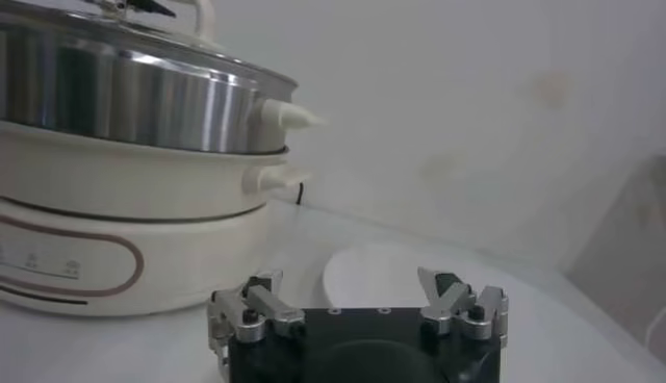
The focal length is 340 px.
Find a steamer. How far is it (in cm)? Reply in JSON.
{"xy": [135, 105], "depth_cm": 23.5}
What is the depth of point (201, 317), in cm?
30.8
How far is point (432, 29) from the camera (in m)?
0.623
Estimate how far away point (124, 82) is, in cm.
22.9
